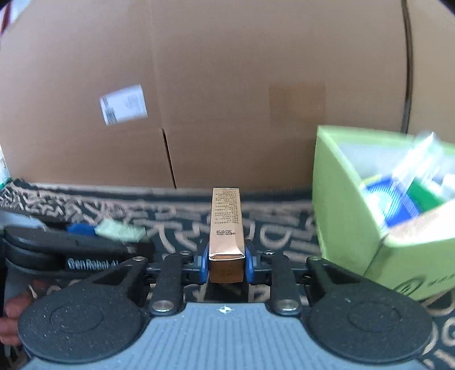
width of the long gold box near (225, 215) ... 0.021m
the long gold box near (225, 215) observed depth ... 0.144m
